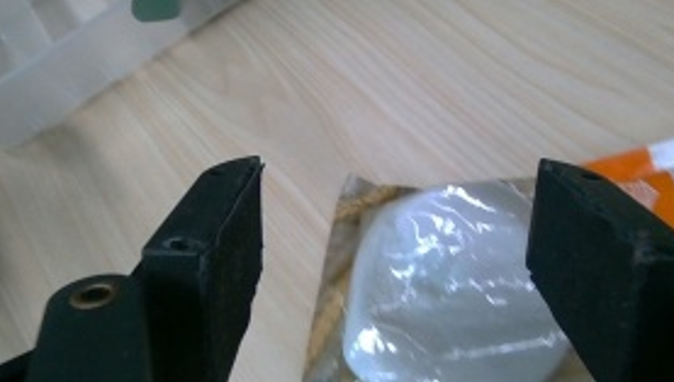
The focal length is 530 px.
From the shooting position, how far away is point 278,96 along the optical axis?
292 mm

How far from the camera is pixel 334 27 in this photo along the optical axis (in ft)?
1.001

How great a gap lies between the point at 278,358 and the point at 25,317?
0.438 feet

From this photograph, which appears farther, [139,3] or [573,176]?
[139,3]

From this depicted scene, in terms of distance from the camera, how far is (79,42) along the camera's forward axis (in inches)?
10.93

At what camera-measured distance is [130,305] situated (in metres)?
0.065

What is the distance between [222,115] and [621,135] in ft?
0.664

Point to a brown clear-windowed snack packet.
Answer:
(439,312)

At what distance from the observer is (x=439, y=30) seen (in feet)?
0.943

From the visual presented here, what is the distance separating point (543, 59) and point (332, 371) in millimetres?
183

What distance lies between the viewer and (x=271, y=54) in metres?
0.307

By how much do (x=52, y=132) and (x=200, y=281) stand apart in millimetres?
295

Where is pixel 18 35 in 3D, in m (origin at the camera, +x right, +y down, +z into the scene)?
(-0.208, -0.102, 0.339)

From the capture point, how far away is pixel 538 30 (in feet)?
0.893

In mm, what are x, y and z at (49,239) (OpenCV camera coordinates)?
(-152, 26, 283)

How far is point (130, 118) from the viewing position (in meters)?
0.310

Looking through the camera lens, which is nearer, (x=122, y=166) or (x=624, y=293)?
(x=624, y=293)

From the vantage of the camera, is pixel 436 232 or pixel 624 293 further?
pixel 436 232
